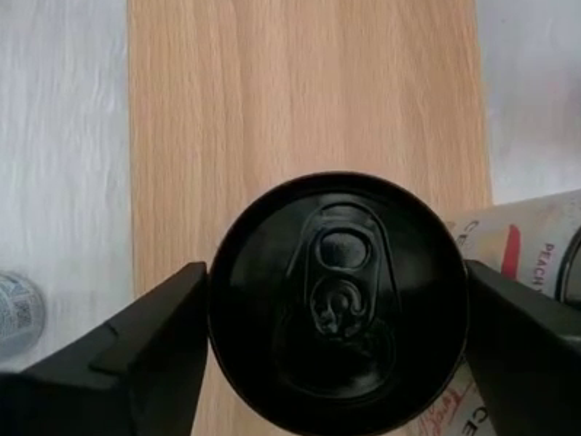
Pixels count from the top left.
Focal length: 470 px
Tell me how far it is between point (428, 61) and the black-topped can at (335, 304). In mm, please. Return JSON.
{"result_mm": 208}
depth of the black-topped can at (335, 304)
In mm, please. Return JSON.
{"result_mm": 97}
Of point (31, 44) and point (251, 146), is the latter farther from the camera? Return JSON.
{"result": false}
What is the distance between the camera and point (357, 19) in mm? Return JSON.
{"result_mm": 262}
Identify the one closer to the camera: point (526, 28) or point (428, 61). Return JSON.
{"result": "point (428, 61)"}
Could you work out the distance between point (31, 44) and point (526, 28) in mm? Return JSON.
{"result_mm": 324}
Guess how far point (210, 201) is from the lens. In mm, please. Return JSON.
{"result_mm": 252}
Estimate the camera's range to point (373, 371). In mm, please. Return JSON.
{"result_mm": 96}
